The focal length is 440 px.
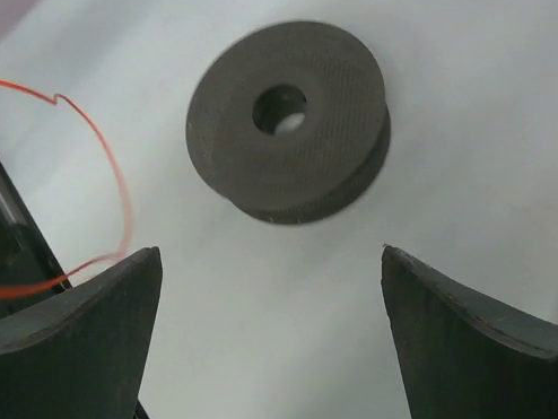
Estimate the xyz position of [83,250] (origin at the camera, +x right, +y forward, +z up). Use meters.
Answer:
(-0.238, 0.533, -0.049)

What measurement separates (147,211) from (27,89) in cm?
31.9

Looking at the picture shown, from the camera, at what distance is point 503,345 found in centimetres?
7.1

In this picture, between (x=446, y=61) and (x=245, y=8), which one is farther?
(x=245, y=8)

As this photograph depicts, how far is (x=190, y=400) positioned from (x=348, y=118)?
313 millimetres

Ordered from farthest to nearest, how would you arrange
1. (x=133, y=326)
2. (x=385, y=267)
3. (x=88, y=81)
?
(x=88, y=81)
(x=385, y=267)
(x=133, y=326)

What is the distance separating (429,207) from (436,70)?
0.15 m

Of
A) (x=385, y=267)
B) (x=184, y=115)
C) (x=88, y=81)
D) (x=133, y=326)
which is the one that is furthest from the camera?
(x=88, y=81)

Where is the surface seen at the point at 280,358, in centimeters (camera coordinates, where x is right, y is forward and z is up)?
(0.2, 42.0, -14.1)

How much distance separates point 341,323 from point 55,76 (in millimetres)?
543

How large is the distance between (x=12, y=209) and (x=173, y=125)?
254 millimetres

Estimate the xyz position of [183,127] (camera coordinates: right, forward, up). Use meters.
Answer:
(-0.116, 0.537, 0.101)

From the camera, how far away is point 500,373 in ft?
0.24

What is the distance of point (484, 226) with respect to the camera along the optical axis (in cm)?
39.6

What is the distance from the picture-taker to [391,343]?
393mm

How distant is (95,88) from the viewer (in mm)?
606

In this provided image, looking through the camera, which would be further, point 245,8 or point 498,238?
point 245,8

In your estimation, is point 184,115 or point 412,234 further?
point 184,115

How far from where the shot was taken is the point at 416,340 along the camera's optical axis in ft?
0.38

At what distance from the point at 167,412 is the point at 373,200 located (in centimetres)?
29.5

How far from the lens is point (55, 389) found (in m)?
0.08

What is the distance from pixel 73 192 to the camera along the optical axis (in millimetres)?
564

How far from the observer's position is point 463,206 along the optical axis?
16.04 inches
